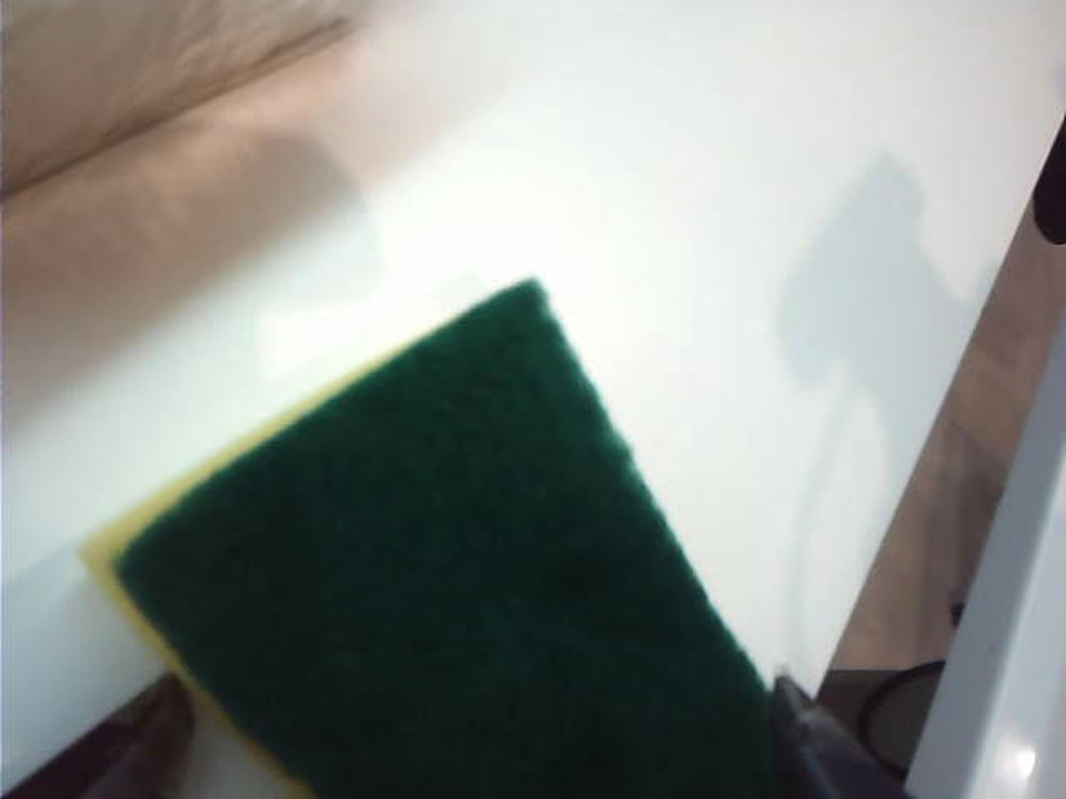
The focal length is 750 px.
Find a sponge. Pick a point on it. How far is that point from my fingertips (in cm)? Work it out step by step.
Where the fingertips would meet: at (473, 704), depth ≈ 9.5 cm
Sponge: at (430, 591), depth ≈ 12.1 cm
Forward = object depth − fingertip depth = 12.1 − 9.5 = 2.6 cm
Right of the fingertips ≈ -0.9 cm
Down from the fingertips ≈ -0.8 cm
Distance = √(forward² + right² + down²) = √(2.6² + (-0.9)² + (-0.8)²) = 2.9 cm
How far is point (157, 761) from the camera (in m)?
0.091
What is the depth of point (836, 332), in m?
0.209
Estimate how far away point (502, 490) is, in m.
0.132
